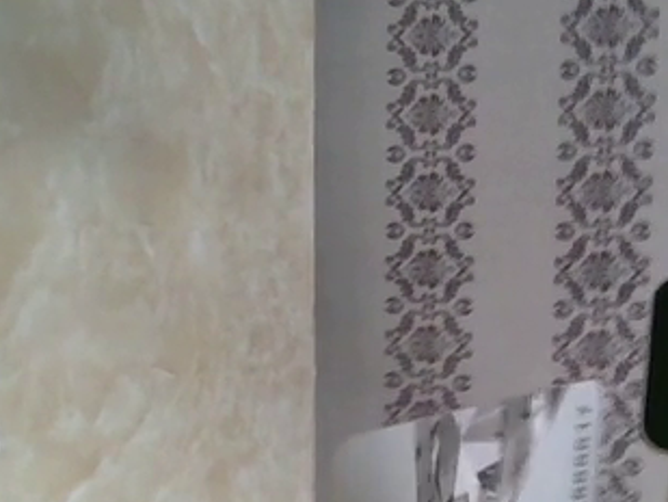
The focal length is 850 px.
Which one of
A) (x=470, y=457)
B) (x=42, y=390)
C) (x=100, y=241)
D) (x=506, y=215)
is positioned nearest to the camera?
(x=470, y=457)

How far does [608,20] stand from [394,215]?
21.3cm

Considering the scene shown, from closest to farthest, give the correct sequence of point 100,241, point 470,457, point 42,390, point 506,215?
point 470,457
point 42,390
point 100,241
point 506,215

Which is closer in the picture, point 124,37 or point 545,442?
point 545,442

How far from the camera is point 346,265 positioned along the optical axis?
0.686 m

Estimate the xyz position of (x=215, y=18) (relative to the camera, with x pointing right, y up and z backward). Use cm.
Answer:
(-6.2, 12.1, -47.3)

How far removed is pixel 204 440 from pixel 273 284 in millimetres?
132

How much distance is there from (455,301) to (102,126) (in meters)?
0.361

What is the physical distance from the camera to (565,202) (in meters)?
0.641

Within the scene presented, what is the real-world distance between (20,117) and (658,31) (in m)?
0.478

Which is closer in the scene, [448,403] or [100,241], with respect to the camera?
[100,241]

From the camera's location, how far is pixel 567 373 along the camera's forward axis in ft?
2.083

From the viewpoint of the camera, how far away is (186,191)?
1.446 feet

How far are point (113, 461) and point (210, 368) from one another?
0.101 m

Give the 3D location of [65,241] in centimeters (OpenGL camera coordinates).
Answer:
(-10.4, 0.3, -34.2)

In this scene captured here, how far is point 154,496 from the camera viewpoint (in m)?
0.401

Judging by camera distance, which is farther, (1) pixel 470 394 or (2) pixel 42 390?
(1) pixel 470 394

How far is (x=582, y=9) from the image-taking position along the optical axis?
0.643 meters

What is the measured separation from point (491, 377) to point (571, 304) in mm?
83

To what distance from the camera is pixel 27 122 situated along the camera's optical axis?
322mm

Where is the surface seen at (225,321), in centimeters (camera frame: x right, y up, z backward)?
(-6.0, -4.0, -48.1)

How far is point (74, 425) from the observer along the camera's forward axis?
1.121ft

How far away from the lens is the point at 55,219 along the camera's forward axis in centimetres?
33.5
